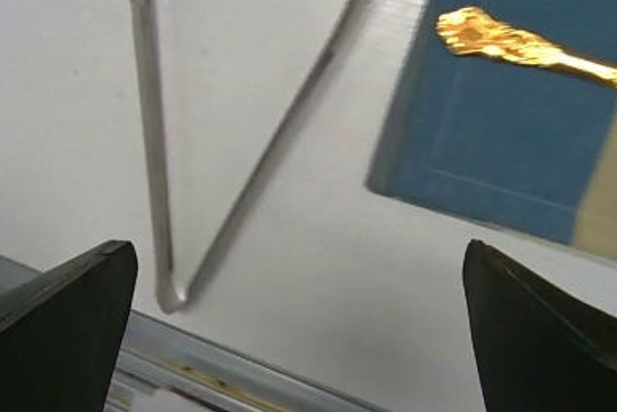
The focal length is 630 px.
Does the photo show a gold utensil? Reply YES or NO. YES.
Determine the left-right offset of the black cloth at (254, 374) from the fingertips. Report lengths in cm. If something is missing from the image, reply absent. absent
